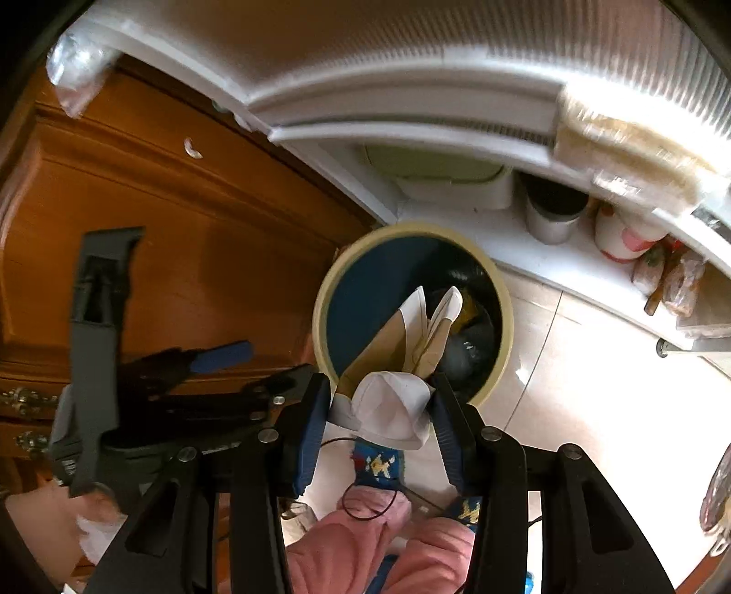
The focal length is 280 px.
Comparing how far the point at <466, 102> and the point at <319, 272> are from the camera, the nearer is the point at <466, 102>.
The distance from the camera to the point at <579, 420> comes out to 383 millimetres.
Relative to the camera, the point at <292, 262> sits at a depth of 406 millimetres.
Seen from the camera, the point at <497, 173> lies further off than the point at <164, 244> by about 54 millimetres.
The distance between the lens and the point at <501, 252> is 412 millimetres.
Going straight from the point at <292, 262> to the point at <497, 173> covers 306 millimetres.
